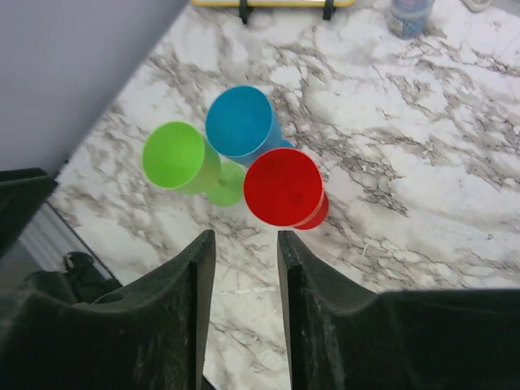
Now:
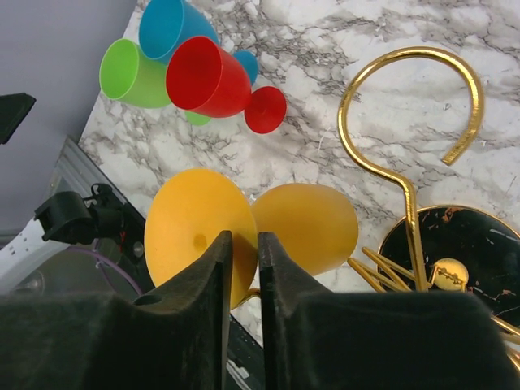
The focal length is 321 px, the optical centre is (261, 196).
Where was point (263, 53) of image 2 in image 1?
[304, 146]
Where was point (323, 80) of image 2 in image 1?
[370, 187]
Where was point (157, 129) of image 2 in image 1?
[164, 200]
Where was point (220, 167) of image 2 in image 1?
[246, 257]
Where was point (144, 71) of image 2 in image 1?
[206, 164]
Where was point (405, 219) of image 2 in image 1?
hidden
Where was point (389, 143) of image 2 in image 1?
[435, 261]
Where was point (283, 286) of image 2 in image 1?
on the gripper
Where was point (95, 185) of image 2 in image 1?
[68, 254]
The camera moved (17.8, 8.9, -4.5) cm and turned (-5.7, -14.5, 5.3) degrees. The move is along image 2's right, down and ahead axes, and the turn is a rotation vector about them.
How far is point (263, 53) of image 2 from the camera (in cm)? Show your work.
Match in image 1: (304, 146)
Lens distortion: small
Without the rotation = (304, 146) rotated by (5.7, 14.5, -5.3) degrees = (386, 100)
Shift in x = 386 − 263 = 123 px
Pixels from centre = 386 − 261 = 125 px
Depth = (focal length × move right − pixels from centre × move ahead) / shift = (321 × 17.8 − 125 × (-4.5)) / 123 = (5713.8 − (-562.5)) / 123 = 6276.3 / 123 = 51.0 cm
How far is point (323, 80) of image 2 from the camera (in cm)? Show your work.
Match in image 1: (370, 187)
Lens distortion: small
Without the rotation = (370, 187) rotated by (5.7, 14.5, -5.3) degrees = (470, 136)
Shift in x = 470 − 323 = 147 px
Pixels from centre = 470 − 261 = 209 px
Depth = (focal length × move right − pixels from centre × move ahead) / shift = (321 × 17.8 − 209 × (-4.5)) / 147 = (5713.8 − (-940.5)) / 147 = 6654.3 / 147 = 45.3 cm
